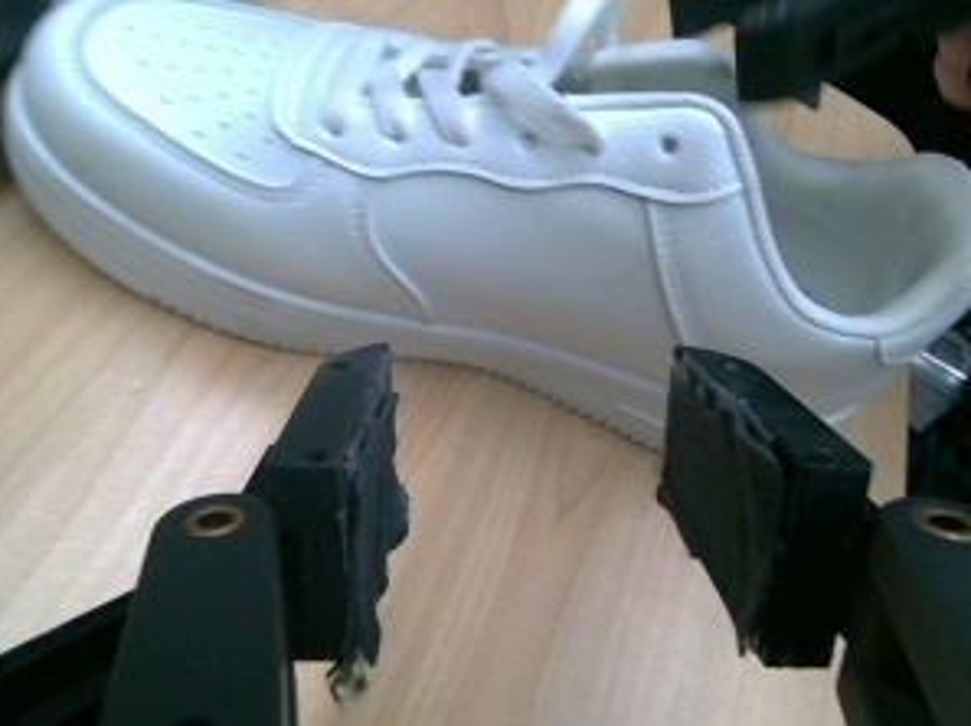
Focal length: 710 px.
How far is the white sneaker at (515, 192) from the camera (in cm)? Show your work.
Real size: about 25.3 cm
Opposite edges: (25, 64), (961, 310)
Size in the image = sqrt((961 - 25)^2 + (310 - 64)^2) = 968 px
Depth = focal length * real size / size in the image = 710 * 25.3 / 968 = 18.6 cm
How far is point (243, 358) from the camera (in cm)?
21.5
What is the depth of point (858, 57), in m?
0.175
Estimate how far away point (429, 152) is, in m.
0.177
